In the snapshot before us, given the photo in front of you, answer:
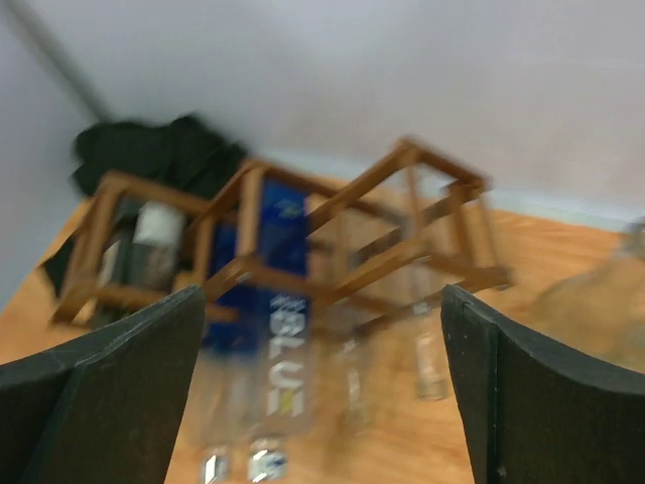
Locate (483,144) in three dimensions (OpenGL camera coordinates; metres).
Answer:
(0.216, 0.130, -0.570)

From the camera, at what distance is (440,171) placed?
44.8 cm

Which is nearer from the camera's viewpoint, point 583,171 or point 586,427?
point 586,427

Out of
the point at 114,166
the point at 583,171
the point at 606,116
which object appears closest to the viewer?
the point at 606,116

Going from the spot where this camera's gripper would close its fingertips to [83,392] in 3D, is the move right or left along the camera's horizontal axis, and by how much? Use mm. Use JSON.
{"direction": "left", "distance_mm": 44}

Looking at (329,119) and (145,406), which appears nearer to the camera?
(145,406)

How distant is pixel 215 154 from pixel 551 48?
0.488 m

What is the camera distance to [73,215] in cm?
78.2

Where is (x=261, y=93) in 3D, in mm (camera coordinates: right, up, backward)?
(-88, 217, -636)

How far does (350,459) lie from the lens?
494mm

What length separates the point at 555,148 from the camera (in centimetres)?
53.3

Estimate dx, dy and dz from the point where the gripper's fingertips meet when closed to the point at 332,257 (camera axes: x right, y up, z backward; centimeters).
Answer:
(1.1, 0.2, -32.3)

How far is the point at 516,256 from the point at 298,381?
357mm

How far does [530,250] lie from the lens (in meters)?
0.581

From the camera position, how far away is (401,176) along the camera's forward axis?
1.618 feet

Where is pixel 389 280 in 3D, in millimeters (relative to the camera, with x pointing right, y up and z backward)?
(68, -39, -435)

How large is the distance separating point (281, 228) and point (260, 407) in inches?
7.24

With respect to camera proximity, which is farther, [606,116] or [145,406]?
[606,116]

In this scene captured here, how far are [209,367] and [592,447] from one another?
0.491 m

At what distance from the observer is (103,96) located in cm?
78.6

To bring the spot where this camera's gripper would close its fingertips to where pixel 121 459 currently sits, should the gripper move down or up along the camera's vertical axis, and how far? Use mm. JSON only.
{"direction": "down", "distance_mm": 28}

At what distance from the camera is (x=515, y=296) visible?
1.814 ft

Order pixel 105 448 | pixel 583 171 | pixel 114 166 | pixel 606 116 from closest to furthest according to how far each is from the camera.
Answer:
pixel 105 448
pixel 606 116
pixel 583 171
pixel 114 166

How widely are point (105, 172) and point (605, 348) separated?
70.1 centimetres

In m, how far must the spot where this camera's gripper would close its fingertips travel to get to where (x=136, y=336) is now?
0.065

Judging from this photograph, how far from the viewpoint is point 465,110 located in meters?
0.532

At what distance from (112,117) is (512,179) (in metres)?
0.715
